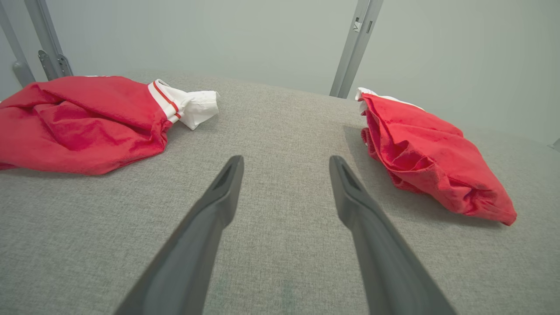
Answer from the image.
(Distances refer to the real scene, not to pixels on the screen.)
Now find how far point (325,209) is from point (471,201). 5.7 inches
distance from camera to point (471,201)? 8.1 inches
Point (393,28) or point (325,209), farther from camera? point (393,28)
